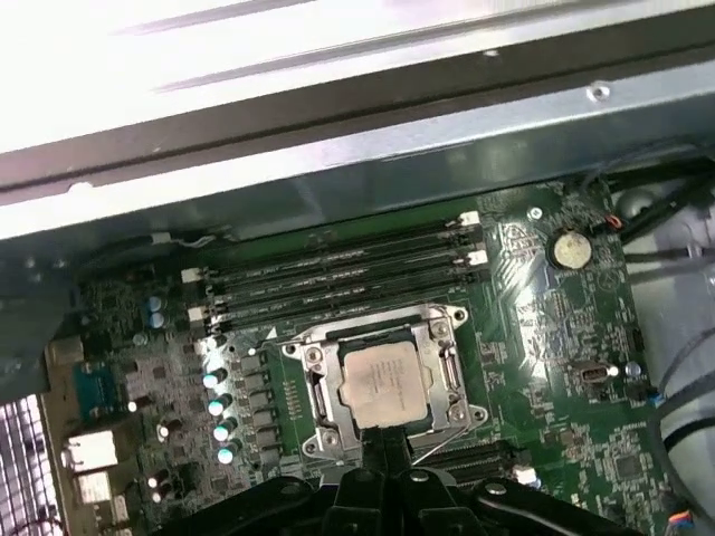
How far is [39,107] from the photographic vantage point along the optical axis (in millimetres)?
270

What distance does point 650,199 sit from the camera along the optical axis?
0.257 metres

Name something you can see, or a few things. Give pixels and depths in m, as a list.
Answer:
- green motherboard [563, 324]: 0.242 m

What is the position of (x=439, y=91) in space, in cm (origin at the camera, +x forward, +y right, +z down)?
(9.3, 1.8, -3.8)

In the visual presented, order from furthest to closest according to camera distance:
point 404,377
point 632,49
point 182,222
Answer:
point 404,377 > point 182,222 > point 632,49

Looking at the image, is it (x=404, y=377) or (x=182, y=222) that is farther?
(x=404, y=377)

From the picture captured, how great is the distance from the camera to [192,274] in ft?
0.747

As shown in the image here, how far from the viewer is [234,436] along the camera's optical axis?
24.4 centimetres

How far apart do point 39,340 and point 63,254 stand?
4.0 centimetres

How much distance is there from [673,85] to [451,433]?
0.193 metres

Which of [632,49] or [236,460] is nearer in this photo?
[632,49]

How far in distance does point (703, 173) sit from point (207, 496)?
1.091ft

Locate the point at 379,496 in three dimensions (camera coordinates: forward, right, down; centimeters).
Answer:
(9.9, 0.5, 5.0)

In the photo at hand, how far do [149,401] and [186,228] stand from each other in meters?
0.108

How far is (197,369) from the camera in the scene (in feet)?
0.803

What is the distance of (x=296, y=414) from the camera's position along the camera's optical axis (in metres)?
0.243

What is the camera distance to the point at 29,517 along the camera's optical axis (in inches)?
10.30

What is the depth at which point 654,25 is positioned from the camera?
0.092 meters
